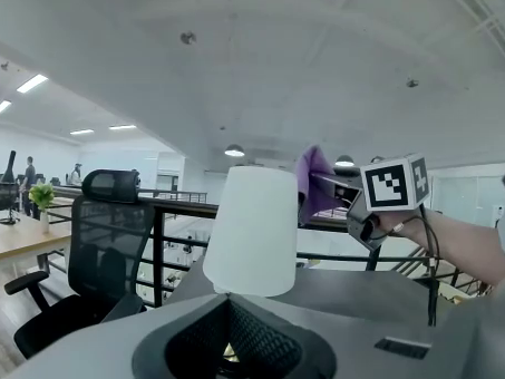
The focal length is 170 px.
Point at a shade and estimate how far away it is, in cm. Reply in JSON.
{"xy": [252, 230], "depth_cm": 21.9}
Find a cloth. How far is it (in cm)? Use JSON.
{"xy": [316, 161], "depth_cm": 30.3}
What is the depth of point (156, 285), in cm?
101.3
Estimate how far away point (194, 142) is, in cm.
488.1
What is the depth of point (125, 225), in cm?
72.5
